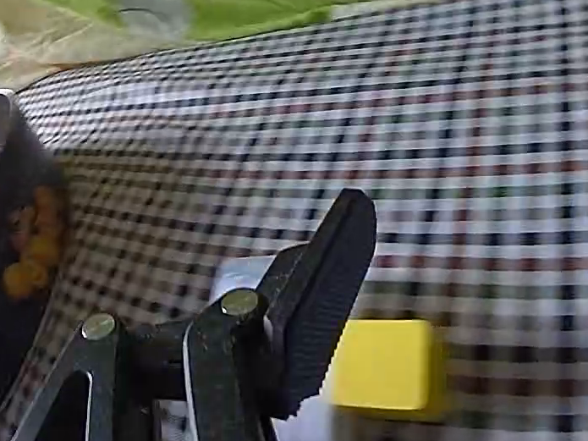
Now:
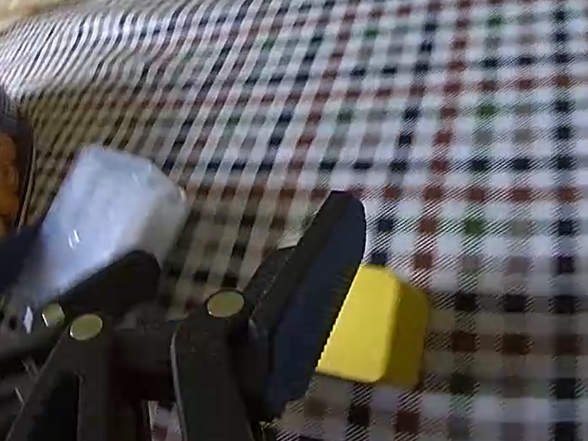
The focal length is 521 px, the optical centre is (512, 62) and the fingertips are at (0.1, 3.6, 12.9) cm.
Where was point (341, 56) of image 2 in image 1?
[369, 138]
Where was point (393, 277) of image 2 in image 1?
[422, 332]
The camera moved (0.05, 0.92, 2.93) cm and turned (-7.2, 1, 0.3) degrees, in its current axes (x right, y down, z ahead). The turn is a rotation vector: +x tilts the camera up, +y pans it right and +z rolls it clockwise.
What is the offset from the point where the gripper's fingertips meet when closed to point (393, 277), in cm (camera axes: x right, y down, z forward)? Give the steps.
Same point in image 1: (422, 332)
Lens distortion: too large to triangulate
Estimated depth ≈ 11.6 cm
Right of the camera ≈ -2.9 cm
Down from the camera ≈ 5.2 cm
Offset = (right, down, depth) − fingertips = (-2.9, 5.2, 11.6) − (0.1, 3.6, 12.9) = (-3.0, 1.6, -1.3) cm
Would closing now pinch that exact spot? maybe
